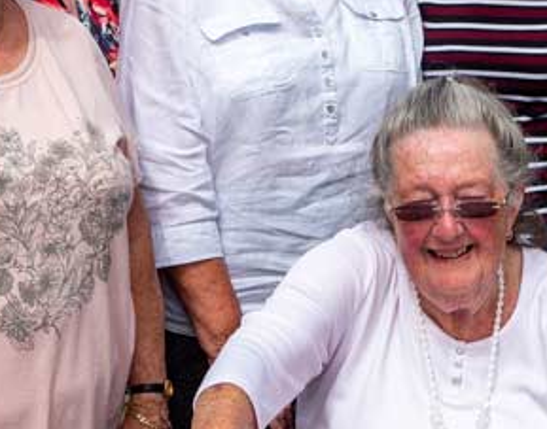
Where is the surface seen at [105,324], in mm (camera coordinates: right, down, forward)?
(-291, 190, 2628)

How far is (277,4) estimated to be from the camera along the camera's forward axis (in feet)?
10.1

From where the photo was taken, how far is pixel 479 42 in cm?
328

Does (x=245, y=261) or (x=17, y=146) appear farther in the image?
(x=245, y=261)

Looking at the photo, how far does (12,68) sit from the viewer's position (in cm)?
261

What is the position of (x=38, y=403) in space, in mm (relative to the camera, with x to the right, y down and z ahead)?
(-395, 319, 2562)

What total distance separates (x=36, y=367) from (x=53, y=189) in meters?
0.30

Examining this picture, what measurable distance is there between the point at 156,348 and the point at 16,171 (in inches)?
21.3

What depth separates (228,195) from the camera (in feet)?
9.98

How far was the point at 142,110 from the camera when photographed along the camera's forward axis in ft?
9.90

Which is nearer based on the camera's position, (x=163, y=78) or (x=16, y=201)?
(x=16, y=201)

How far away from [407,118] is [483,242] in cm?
26

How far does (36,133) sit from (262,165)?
0.61 meters

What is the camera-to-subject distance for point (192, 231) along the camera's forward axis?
3.00 metres

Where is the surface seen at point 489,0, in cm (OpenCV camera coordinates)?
(48, -48, 333)

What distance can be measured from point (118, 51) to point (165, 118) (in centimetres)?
34

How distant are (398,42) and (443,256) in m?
0.75

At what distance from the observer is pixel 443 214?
260cm

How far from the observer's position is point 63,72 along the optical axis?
8.78 feet

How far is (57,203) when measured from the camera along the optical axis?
2.53 metres
